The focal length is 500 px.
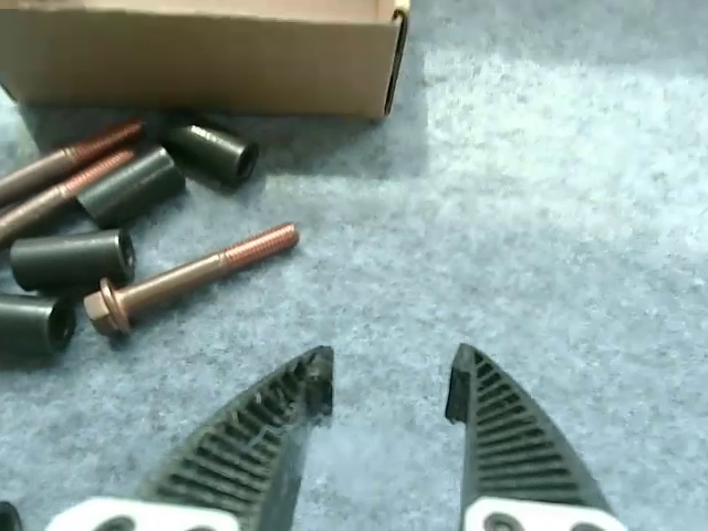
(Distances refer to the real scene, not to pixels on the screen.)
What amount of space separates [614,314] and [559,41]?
0.436 feet

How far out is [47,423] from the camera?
0.535 ft

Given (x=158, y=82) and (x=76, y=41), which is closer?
(x=76, y=41)

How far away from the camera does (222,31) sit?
165mm

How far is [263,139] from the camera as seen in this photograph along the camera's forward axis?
0.675ft

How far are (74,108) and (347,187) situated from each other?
11.4 cm

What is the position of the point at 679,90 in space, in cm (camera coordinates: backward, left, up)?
(-23.6, -14.8, 8.3)

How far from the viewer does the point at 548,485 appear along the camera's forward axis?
83mm

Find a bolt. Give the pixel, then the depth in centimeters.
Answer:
[188,279], 17.5 centimeters

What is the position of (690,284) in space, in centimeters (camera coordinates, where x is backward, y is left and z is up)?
(-20.3, -13.1, -0.8)

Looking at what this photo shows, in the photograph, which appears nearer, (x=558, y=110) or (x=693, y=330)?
(x=693, y=330)

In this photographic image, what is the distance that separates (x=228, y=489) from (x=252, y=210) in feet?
0.43

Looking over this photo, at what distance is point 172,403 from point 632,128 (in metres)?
0.22

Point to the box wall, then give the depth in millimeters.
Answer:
[211, 62], 178 millimeters

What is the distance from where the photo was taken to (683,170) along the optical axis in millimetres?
221

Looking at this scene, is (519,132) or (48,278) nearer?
(48,278)

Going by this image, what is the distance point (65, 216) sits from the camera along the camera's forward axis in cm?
18.7

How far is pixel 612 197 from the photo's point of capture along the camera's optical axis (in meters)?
0.21

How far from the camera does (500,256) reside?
0.20 m
